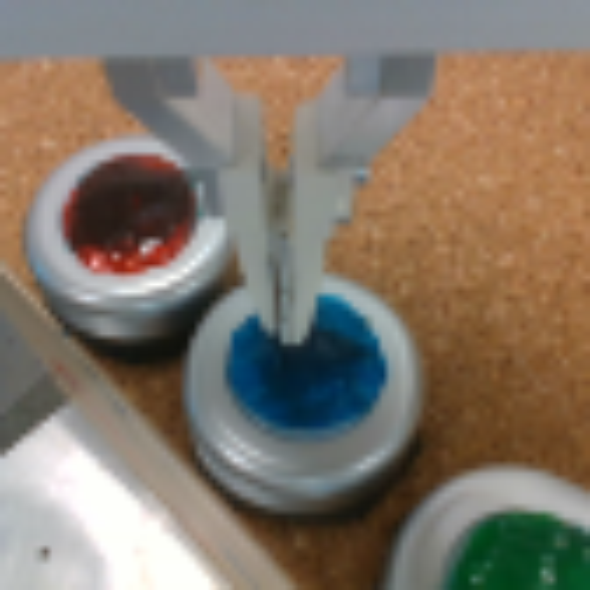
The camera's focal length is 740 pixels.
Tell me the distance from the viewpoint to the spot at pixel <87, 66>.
Approximately 319 millimetres
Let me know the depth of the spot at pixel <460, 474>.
Approximately 230 millimetres
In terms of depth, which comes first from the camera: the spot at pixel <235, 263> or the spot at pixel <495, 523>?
The spot at pixel <495, 523>
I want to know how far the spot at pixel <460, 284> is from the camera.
Approximately 264 millimetres
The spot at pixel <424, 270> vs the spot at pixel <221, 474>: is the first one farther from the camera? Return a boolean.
True
